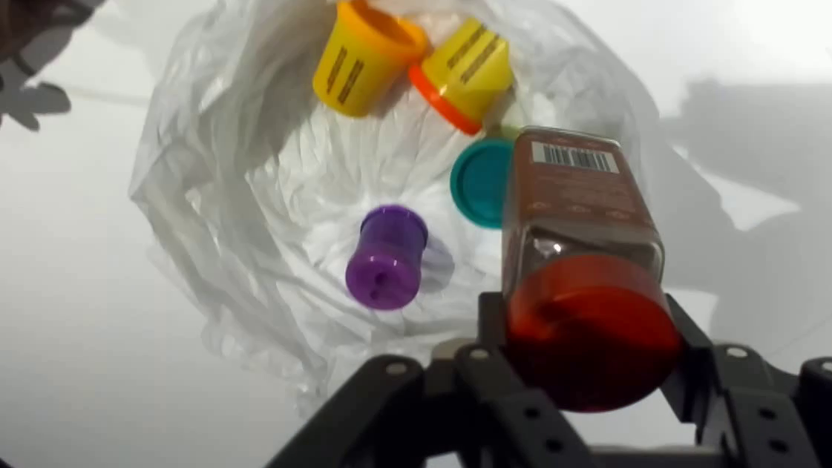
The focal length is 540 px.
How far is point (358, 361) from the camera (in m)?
0.35
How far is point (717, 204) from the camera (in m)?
0.33
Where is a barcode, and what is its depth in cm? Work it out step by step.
Location: (559, 155)
Edges: (533, 151), (615, 163)
Size in the image = sqrt((615 - 533)**2 + (163 - 151)**2) = 83 px
Actual size ~ 2.7 cm
Depth = focal length * actual size / size in the image = 540 * 2.7 / 83 = 17.6 cm
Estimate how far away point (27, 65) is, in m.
0.37
